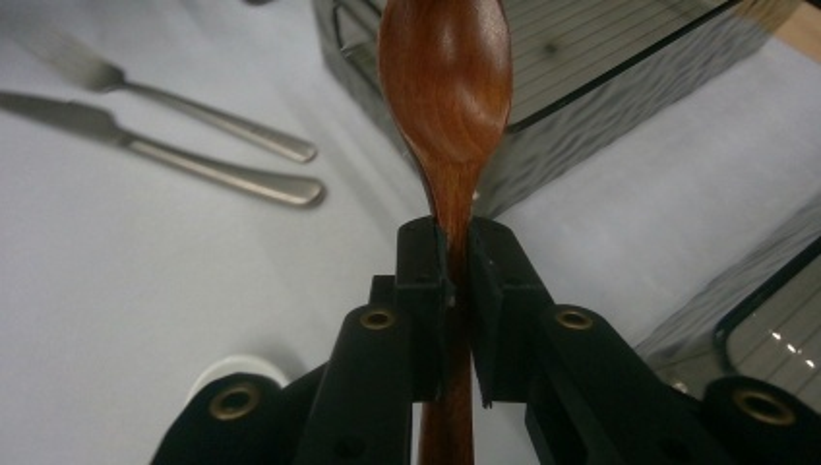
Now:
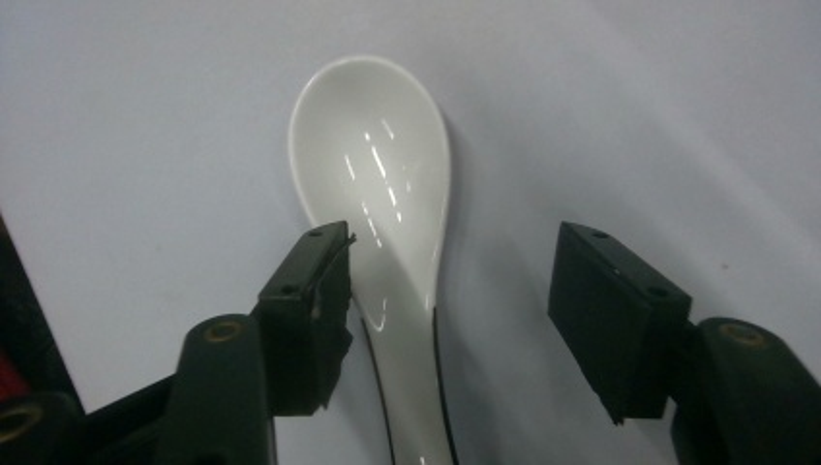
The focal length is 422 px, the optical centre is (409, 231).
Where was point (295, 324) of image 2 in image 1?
on the gripper
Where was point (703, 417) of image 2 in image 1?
on the gripper
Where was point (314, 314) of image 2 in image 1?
on the gripper
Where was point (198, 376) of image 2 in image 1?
on the gripper
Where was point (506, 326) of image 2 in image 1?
out of view
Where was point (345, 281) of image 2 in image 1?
on the gripper
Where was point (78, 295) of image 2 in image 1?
out of view
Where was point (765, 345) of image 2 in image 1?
on the gripper
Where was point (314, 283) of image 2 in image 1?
on the gripper
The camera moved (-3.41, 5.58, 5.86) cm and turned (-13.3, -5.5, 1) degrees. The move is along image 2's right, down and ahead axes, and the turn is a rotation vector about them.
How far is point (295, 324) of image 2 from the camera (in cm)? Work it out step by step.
Match in image 1: it moves with the camera, so can't triangulate
Depth ≈ 6.8 cm
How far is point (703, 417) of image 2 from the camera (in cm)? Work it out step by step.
Match in image 1: it moves with the camera, so can't triangulate
Depth ≈ 5.9 cm
